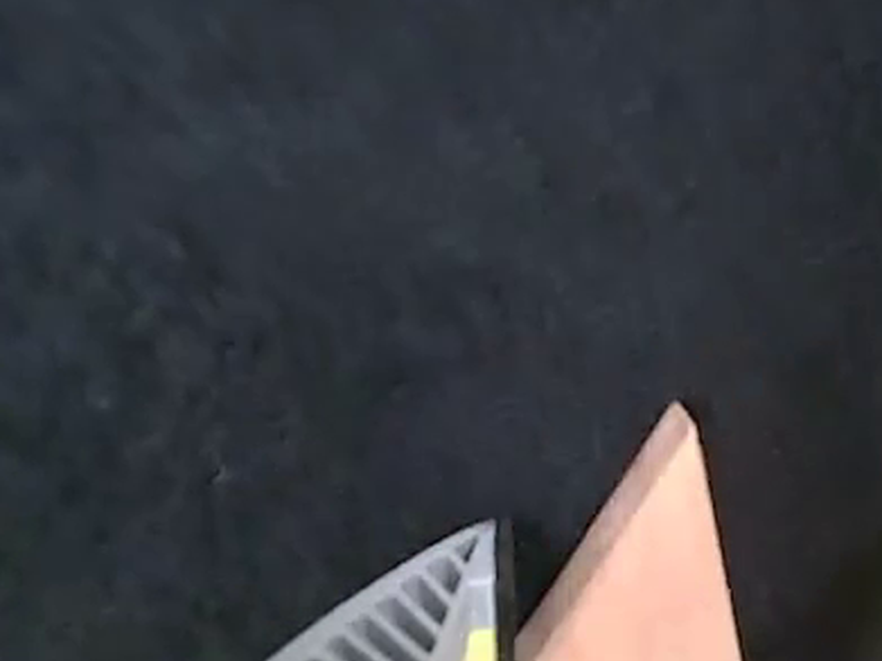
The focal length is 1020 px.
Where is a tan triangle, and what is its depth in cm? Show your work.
Pixel: (641, 603)
Endpoints: (526, 621), (728, 584)
Apparent size = √((728 − 526)² + (621 − 584)²) = 205 px
Real size ≈ 2.4 cm
Distance = focal length × real size ÷ apparent size = 1020 × 2.4 ÷ 205 = 11.9 cm
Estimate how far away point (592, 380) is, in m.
0.11
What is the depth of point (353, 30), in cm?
9.5
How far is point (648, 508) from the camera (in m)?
0.12
